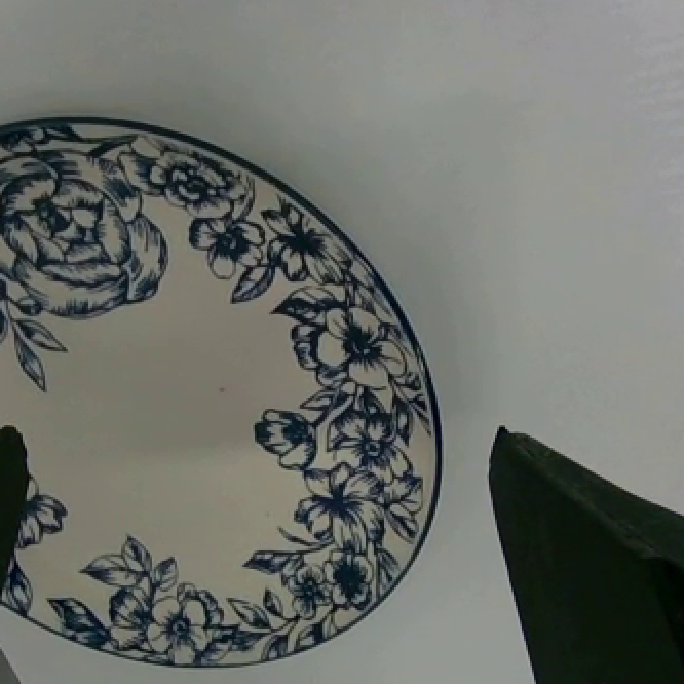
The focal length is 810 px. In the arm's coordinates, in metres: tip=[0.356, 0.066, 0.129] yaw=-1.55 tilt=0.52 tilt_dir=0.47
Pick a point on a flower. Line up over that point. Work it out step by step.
Flower: at (286, 434)
Going straight down, the gripper lands at: (348, 280)
Gap right in the picture ≈ -0.022 m
Gap up in the picture ≈ -0.064 m
Picture right, in the arm's axes = (cos(yaw), sin(yaw)) = (cos(-1.55), sin(-1.55)) = (0.021, -1.000)
Picture up, in the arm's axes = (-sin(yaw), cos(yaw)) = (1.000, 0.021)
Move = gap right × picture right + gap up × picture up = -0.022 × (0.021, -1.000) + (-0.064) × (1.000, 0.021) = (-0.064, 0.021) m
New position = tip + move = (0.356, 0.066) + (-0.064, 0.021) = (0.292, 0.087) m
Distance to move = √((-0.064)² + 0.021²) = 0.067 m
Lined up before moving (within 0.02 m)? 0.067 ≥ 0.02, so no
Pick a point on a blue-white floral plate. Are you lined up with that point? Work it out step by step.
Blue-white floral plate: at (99, 284)
Going straight down, the gripper lands at: (348, 280)
Gap right in the picture ≈ -0.085 m
Gap up in the picture ≈ -0.011 m
Picture right, in the arm's axes = (cos(yaw), sin(yaw)) = (cos(-1.55), sin(-1.55)) = (0.021, -1.000)
Picture up, in the arm's axes = (-sin(yaw), cos(yaw)) = (1.000, 0.021)
Move = gap right × picture right + gap up × picture up = -0.085 × (0.021, -1.000) + (-0.011) × (1.000, 0.021) = (-0.013, 0.085) m
New position = tip + move = (0.356, 0.066) + (-0.013, 0.085) = (0.343, 0.151) m
Distance to move = √((-0.013)² + 0.085²) = 0.086 m
Lined up (within 0.02 m)? 0.086 ≥ 0.02, so no
